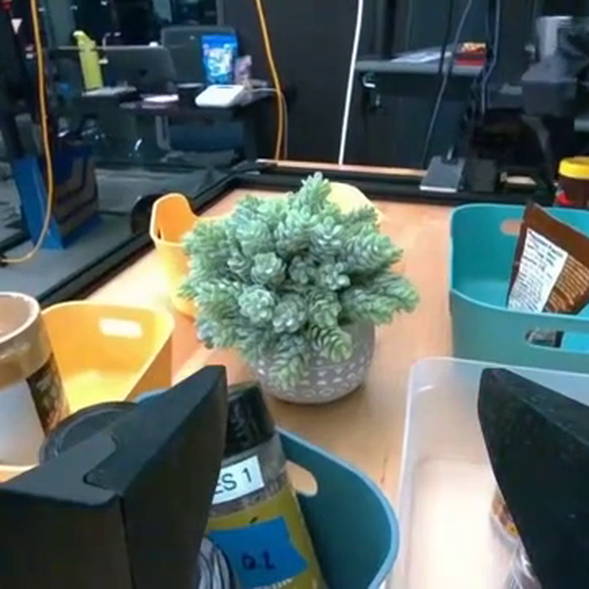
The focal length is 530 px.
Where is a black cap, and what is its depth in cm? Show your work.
Pixel: (251, 426)
Edge pixels: (249, 382), (249, 449)
Size in the image = 449 - 382 = 67 px
Actual size ≈ 2.6 cm
Distance from the camera = focal length * actual size / size in the image = 530 * 2.6 / 67 = 20.6 cm
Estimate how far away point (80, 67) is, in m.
2.500
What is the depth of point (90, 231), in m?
3.154
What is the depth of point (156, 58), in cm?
236.9
